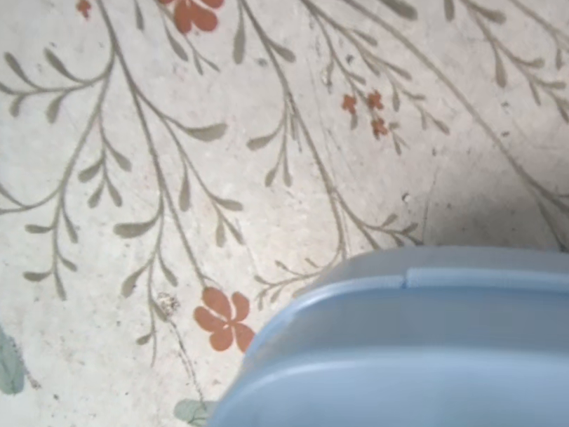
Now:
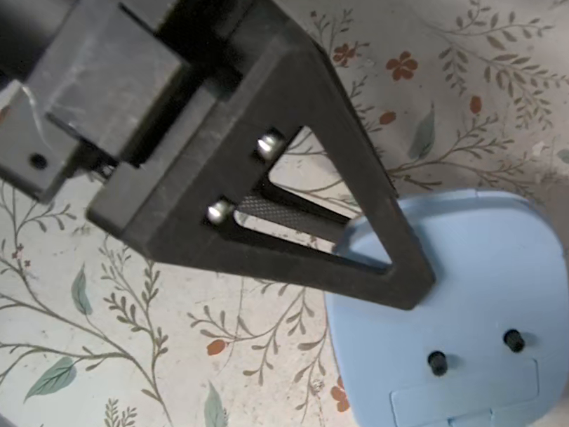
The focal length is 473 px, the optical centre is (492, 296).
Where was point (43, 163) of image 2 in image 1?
moved
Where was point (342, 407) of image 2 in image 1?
[220, 344]
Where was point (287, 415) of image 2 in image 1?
[124, 352]
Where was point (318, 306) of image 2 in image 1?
[135, 148]
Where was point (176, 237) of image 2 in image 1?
moved
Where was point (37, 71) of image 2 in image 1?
moved
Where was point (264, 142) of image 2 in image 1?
moved
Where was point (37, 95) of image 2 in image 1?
moved
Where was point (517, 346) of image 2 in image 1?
moved
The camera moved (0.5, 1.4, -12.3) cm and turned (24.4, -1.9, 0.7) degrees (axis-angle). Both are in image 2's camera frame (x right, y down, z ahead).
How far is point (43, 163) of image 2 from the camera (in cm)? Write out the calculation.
Match in image 1: it moved, so can't triangulate
Depth ≈ 10.5 cm
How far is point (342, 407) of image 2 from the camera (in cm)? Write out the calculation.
Match in image 1: (220, 344)
Lens distortion: small, but non-square pixels can throw off triangulation
Depth ≈ 23.9 cm
